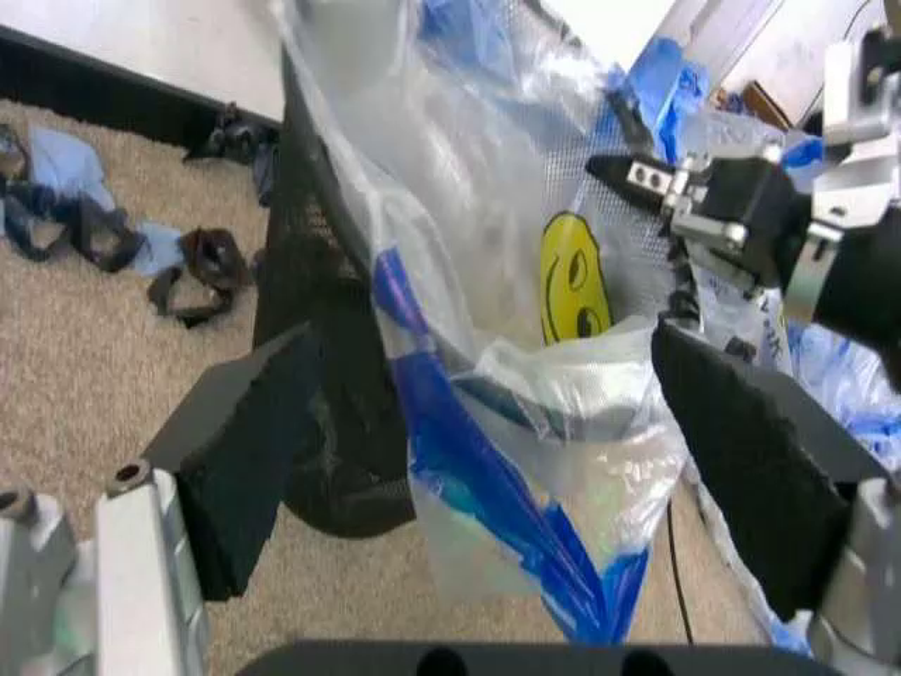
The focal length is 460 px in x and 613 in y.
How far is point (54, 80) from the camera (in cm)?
40.2
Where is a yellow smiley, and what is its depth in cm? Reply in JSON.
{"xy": [573, 296], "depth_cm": 30.9}
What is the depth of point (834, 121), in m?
0.213
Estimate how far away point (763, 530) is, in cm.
8.9
